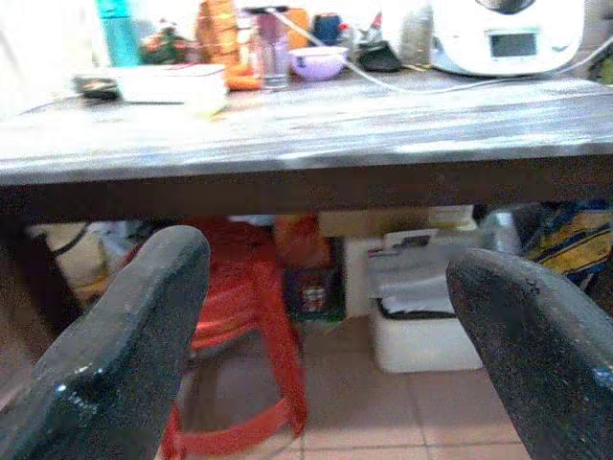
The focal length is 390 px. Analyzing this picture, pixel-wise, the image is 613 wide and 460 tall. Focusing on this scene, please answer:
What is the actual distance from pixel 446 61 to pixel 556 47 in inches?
8.24

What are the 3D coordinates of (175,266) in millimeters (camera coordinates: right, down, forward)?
(-27, 8, 79)

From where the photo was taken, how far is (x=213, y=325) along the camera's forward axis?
0.69 meters

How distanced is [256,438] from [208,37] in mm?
945

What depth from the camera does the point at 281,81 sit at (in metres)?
0.83

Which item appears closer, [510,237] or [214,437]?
[214,437]

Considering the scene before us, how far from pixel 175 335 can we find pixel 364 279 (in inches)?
43.34

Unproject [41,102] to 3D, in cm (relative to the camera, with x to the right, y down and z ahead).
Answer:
(-74.1, -34.9, 107.2)

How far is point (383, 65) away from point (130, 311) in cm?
101.9

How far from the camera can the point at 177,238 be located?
0.09m

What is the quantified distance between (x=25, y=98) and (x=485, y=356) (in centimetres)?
133.4

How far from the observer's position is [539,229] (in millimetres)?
1065

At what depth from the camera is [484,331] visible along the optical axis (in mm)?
90

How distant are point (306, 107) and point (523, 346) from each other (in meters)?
0.67

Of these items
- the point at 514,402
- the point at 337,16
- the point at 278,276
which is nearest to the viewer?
the point at 514,402

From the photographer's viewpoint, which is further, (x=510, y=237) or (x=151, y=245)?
(x=510, y=237)

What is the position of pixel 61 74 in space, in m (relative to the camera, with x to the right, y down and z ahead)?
(-0.668, -0.415, 1.046)

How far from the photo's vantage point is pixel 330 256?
3.878 feet

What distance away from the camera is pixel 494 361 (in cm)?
8.6

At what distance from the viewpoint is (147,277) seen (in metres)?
0.07

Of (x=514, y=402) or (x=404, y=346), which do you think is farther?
(x=404, y=346)

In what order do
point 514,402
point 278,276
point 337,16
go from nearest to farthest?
point 514,402 → point 278,276 → point 337,16

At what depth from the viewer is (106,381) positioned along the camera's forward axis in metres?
0.06
